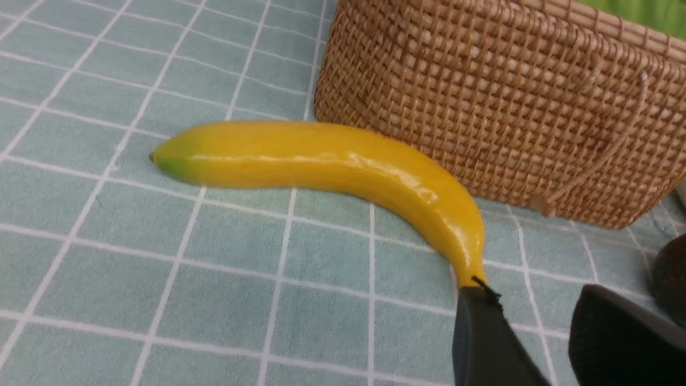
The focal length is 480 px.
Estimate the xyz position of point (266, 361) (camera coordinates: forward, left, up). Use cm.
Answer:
(20.6, 3.4, -6.9)

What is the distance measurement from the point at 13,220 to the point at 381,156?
0.179 meters

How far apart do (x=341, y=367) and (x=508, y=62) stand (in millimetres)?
175

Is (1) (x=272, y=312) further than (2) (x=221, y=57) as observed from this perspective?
No

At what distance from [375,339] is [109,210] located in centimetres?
14.3

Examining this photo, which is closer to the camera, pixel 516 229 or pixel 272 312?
pixel 272 312

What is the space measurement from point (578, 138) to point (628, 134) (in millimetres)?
27

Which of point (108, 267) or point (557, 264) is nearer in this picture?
point (108, 267)

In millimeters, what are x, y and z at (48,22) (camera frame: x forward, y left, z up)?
(328, 202, 120)

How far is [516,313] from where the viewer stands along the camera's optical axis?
0.892ft

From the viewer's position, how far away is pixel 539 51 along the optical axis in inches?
9.86

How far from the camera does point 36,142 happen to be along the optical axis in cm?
25.2

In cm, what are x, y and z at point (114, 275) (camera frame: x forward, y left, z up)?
(21.3, 10.2, -3.3)

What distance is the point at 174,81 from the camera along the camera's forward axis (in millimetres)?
326

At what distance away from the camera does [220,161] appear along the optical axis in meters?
0.252

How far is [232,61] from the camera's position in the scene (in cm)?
36.1

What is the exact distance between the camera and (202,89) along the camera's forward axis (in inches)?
12.94

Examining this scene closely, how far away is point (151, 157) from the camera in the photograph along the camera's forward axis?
26.1cm

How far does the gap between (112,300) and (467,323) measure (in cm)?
16.1

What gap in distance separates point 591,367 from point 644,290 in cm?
25.9

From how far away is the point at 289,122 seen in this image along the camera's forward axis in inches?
10.90
